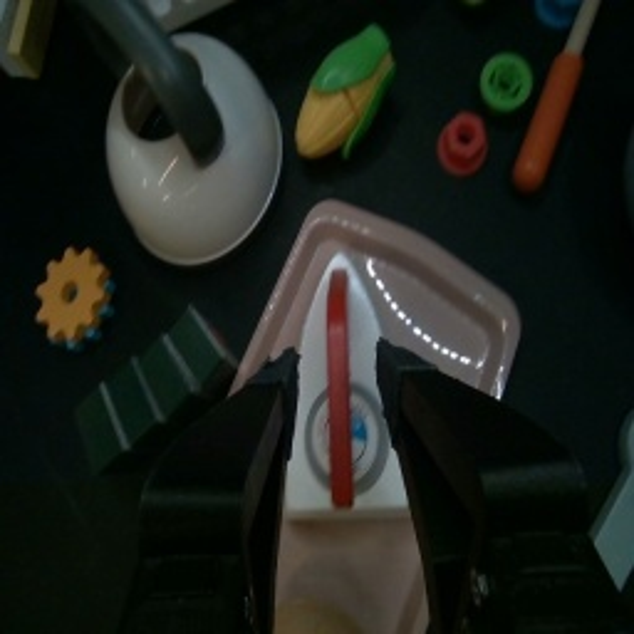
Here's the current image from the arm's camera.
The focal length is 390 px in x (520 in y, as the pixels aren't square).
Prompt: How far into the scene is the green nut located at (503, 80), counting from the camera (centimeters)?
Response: Somewhere near 26.9 cm.

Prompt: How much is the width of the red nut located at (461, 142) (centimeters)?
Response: 3.2 cm or so.

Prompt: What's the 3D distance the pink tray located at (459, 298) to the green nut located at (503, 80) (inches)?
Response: I get 4.9 in.

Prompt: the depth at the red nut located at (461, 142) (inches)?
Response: I'd say 10.7 in.

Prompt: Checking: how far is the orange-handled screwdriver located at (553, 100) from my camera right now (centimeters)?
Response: Approximately 25.7 cm.

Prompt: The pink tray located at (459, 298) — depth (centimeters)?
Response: Somewhere near 24.5 cm.

